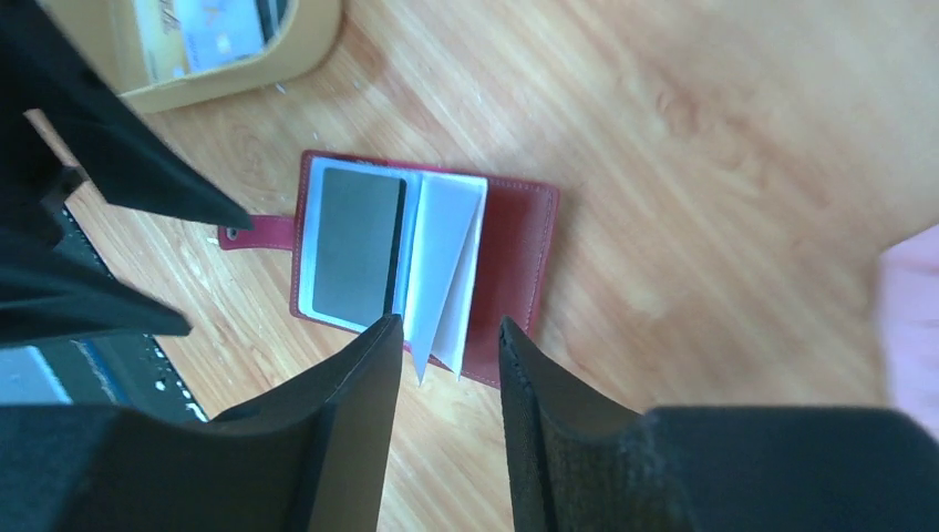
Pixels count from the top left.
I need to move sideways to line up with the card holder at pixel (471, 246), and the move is 0.008m right.
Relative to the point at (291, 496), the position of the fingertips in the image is higher.
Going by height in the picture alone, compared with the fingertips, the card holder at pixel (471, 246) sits higher.
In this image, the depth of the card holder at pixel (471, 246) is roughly 0.224m.
